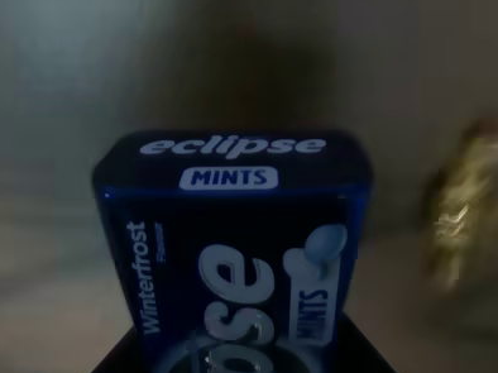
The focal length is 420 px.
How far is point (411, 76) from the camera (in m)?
0.122
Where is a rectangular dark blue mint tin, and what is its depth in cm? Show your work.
Pixel: (231, 261)
Edge pixels: (116, 271), (352, 271)
Size in pixels = 352 − 116 = 236 px
Physical size ≈ 3.4 cm
Depth = focal length × physical size ÷ size in pixels = 420 × 3.4 ÷ 236 = 6.1 cm
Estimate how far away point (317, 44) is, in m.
0.116
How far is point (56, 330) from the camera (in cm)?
14.5
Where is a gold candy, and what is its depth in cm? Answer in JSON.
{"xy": [469, 202], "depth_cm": 13.8}
